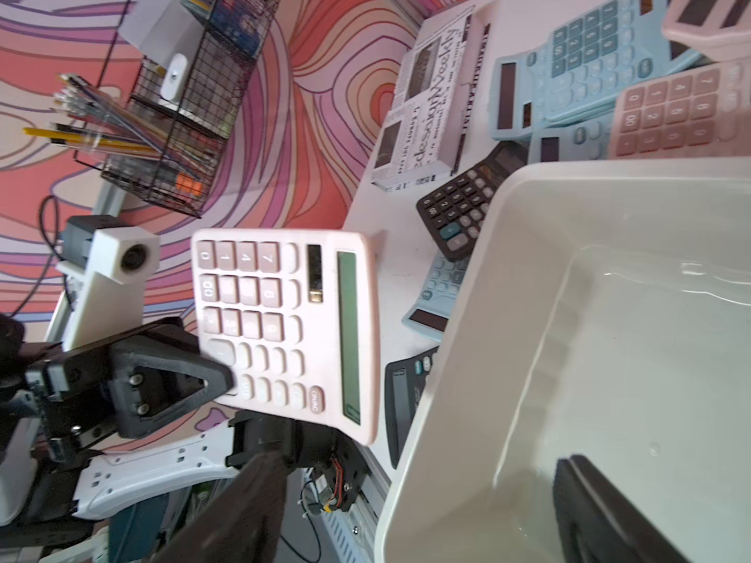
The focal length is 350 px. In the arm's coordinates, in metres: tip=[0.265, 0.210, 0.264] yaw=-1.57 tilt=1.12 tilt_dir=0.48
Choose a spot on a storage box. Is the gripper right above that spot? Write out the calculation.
Storage box: at (484, 299)
Going straight down, the gripper lands at: (662, 472)
Error right in the picture: about -0.060 m
Error up in the picture: about 0.104 m
Picture right, in the arm's axes = (cos(yaw), sin(yaw)) = (cos(-1.57), sin(-1.57)) = (0.001, -1.000)
Picture up, in the arm's axes = (-sin(yaw), cos(yaw)) = (1.000, 0.001)
Move = error right * picture right + error up * picture up = -0.060 * (0.001, -1.000) + 0.104 * (1.000, 0.001) = (0.104, 0.060) m
New position = tip + move = (0.265, 0.210) + (0.104, 0.060) = (0.369, 0.270) m
Length of the move = sqrt(0.104^2 + 0.060^2) = 0.120 m
Lined up (within 0.02 m)? 0.120 >= 0.02, so no
